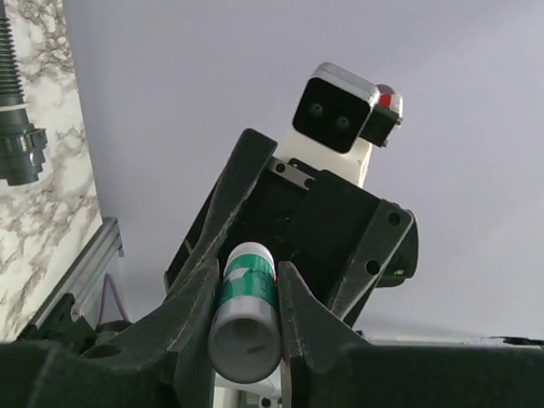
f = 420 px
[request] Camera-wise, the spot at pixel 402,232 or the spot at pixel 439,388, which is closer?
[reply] spot at pixel 439,388
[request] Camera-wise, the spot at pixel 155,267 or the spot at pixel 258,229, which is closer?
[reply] spot at pixel 258,229
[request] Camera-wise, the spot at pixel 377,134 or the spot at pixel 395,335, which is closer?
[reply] spot at pixel 377,134
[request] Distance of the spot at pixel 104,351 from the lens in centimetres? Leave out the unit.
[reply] 7.1
